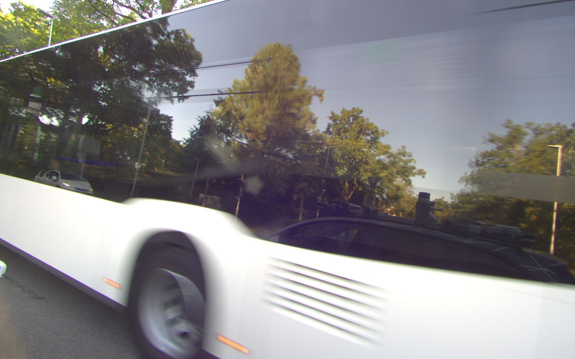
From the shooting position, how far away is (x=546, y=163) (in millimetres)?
1195

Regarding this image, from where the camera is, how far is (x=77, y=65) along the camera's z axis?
3.36m

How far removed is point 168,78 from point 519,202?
2.54 m

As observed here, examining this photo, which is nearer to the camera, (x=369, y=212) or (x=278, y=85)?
(x=369, y=212)

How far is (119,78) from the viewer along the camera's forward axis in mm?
3060

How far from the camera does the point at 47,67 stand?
3766mm

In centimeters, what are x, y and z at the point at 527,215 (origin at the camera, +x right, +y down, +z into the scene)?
(95, 14, 118)

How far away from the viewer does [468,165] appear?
57.6 inches

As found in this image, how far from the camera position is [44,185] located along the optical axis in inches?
135

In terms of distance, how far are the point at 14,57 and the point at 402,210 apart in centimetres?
563

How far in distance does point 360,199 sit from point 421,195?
0.28 metres

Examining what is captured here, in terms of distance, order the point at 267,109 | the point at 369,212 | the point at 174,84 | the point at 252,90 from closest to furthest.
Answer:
the point at 369,212
the point at 252,90
the point at 174,84
the point at 267,109

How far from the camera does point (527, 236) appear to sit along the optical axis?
1.18 meters

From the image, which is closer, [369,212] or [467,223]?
[467,223]

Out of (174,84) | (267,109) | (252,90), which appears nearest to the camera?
(252,90)

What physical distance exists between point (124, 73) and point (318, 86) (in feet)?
6.77

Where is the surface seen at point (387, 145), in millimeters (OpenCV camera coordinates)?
(499, -164, 1502)

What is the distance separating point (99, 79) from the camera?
3200 millimetres

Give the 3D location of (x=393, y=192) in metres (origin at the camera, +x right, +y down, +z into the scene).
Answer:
(0.51, 0.06, 1.44)

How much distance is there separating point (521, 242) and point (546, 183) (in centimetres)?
24

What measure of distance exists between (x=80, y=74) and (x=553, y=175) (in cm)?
409

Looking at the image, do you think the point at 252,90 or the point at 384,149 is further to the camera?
the point at 252,90

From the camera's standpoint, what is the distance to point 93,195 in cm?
287
